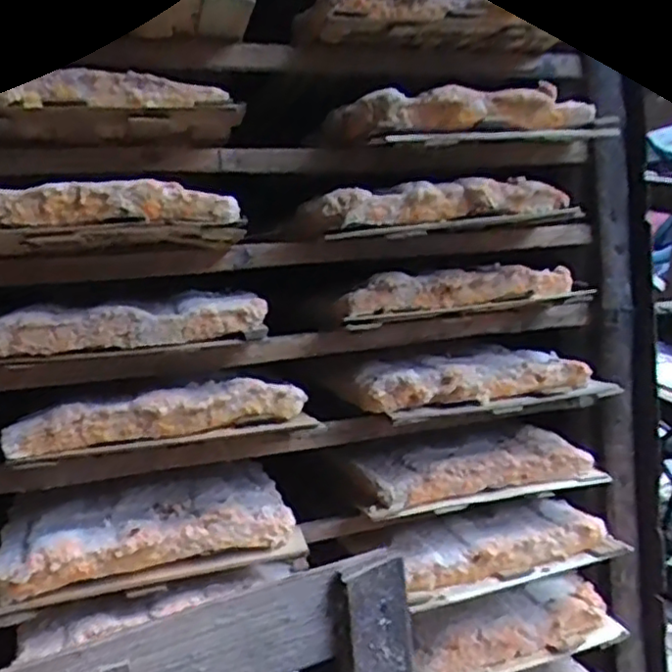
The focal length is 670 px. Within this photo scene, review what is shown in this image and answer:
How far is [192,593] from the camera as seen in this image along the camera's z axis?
50.4 cm

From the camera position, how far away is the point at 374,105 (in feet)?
1.698

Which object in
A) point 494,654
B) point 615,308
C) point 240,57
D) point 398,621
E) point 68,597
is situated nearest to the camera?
point 398,621

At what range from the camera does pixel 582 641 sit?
0.633 meters

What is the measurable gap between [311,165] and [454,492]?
0.305 meters

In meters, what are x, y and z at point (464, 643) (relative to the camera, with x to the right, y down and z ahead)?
(0.112, 0.268, 0.584)

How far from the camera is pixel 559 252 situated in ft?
2.092

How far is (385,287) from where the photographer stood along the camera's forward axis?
21.95 inches

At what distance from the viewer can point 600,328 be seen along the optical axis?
0.668 metres

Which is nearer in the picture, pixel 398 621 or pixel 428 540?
pixel 398 621

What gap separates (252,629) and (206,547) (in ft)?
0.948

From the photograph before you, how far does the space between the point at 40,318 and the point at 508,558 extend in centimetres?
43.1

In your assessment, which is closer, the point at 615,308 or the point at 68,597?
the point at 68,597

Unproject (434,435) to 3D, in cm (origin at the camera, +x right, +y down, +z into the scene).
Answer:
(9.7, 9.8, 66.0)

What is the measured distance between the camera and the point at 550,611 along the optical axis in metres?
0.629

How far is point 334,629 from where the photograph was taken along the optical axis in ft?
0.785

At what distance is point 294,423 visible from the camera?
52.2 cm

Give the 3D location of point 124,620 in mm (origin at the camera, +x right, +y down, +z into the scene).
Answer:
(-154, 207, 488)

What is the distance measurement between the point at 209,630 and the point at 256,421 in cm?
29.9

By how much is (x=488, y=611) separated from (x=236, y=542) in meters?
0.269

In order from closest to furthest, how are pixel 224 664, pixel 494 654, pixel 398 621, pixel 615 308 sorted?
1. pixel 224 664
2. pixel 398 621
3. pixel 494 654
4. pixel 615 308

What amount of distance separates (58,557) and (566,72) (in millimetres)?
590

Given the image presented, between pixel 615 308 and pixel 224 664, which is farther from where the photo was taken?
pixel 615 308
